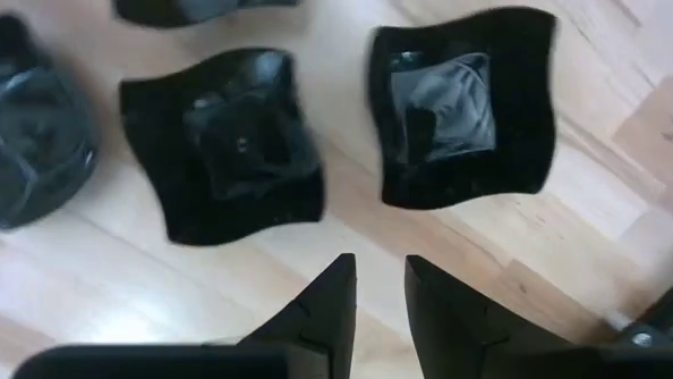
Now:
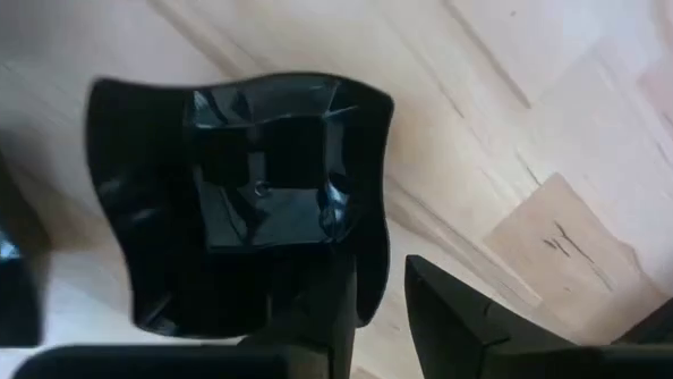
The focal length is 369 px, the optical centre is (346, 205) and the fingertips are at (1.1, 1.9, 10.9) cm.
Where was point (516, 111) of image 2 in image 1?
[629, 30]
